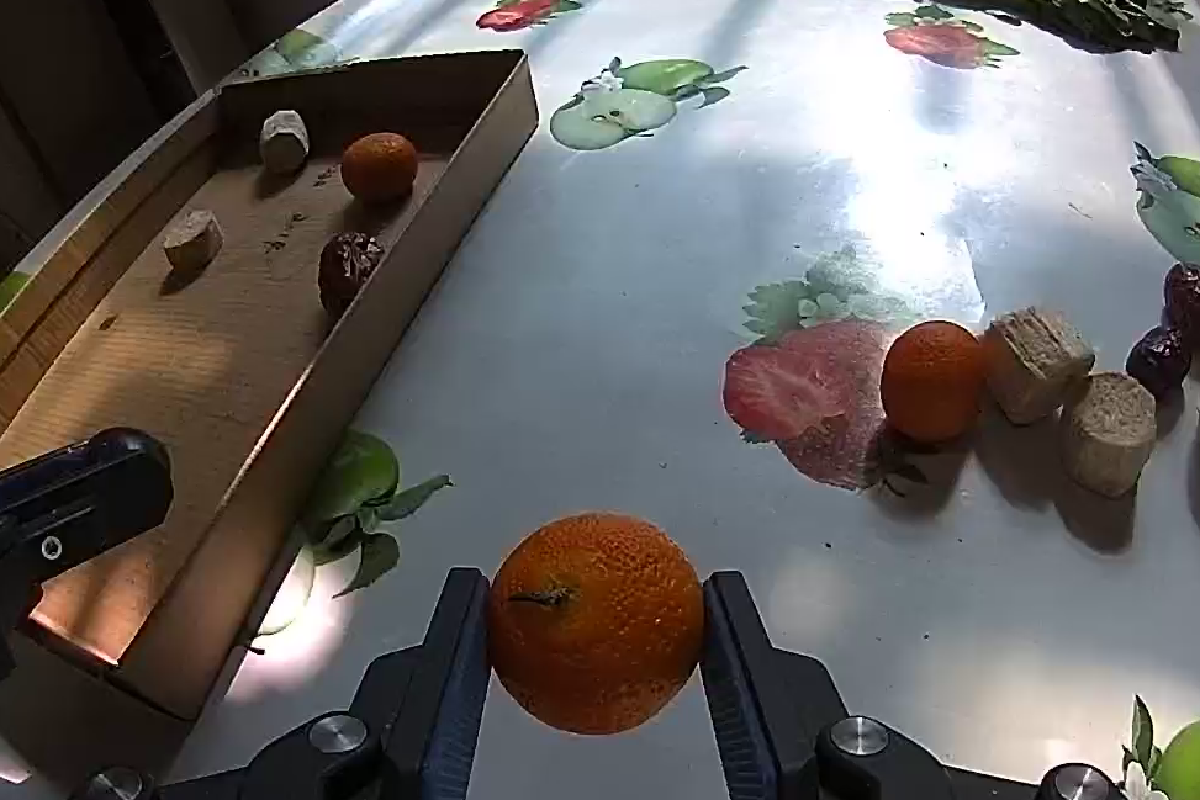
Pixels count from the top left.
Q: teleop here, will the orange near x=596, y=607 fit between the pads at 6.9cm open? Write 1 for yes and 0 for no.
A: 1
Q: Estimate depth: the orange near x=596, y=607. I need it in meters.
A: 0.108
